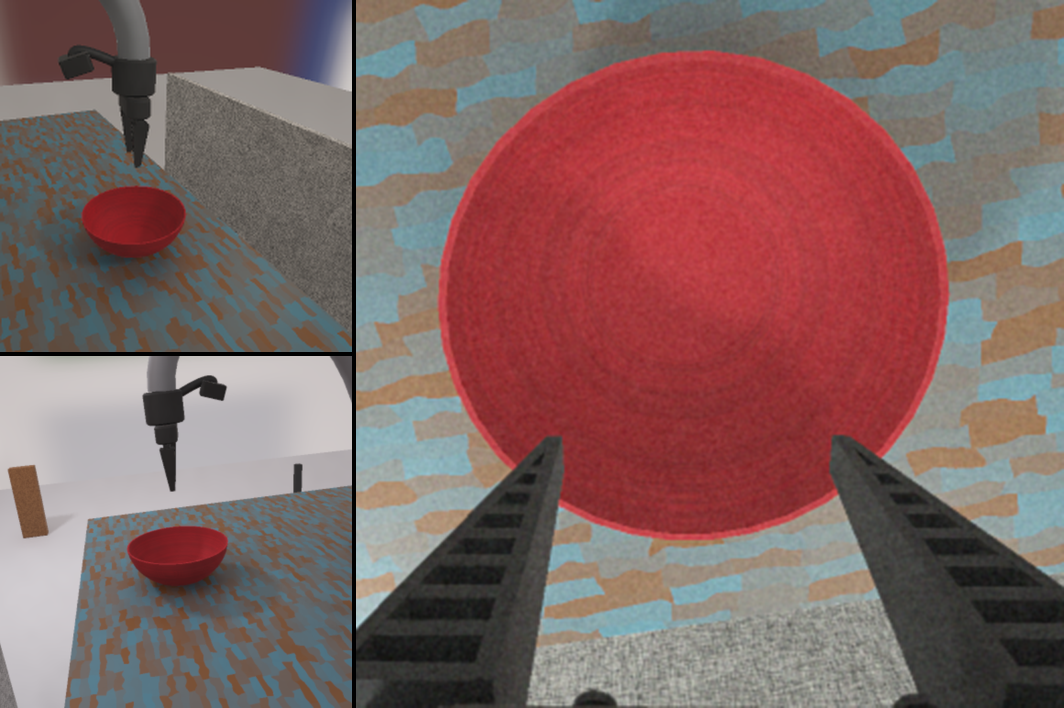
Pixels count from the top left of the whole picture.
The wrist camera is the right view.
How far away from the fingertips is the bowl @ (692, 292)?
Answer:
168 millimetres
